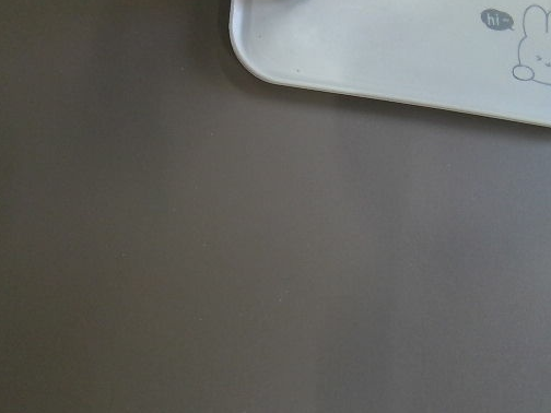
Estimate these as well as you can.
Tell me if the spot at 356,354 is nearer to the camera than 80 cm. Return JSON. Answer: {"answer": true}
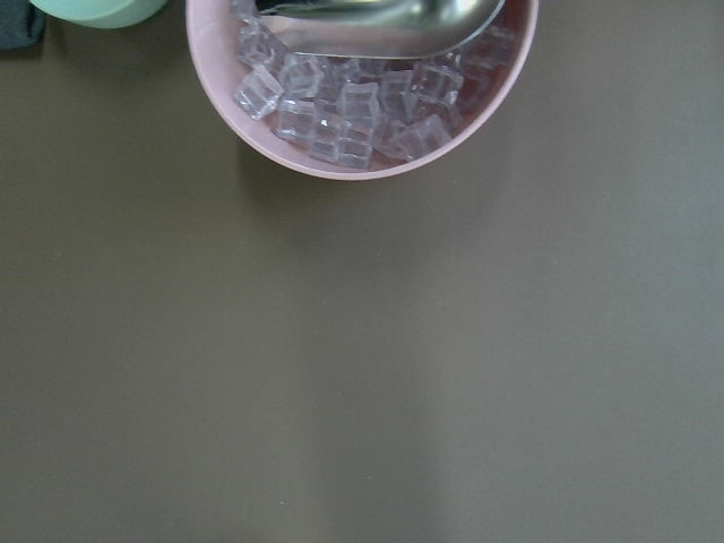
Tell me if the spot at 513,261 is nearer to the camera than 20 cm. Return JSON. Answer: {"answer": false}
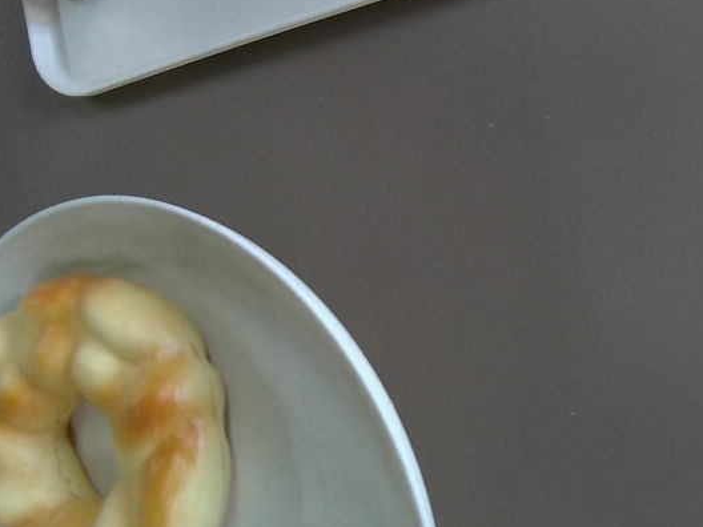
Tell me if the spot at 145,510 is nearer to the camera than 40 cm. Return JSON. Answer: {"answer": true}
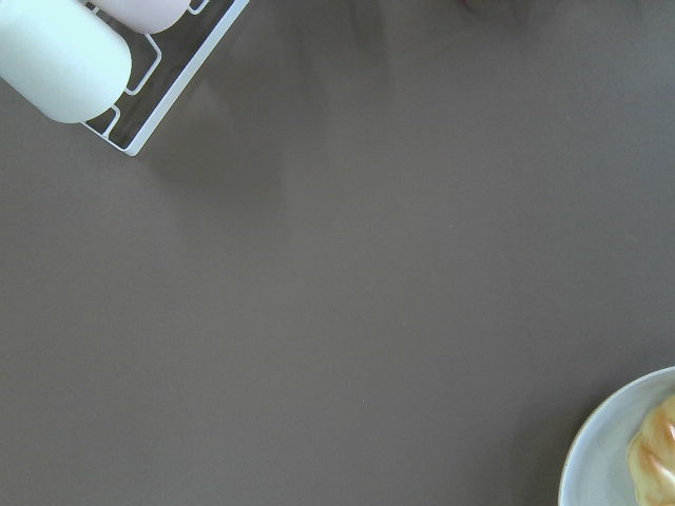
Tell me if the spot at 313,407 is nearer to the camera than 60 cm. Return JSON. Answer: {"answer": true}
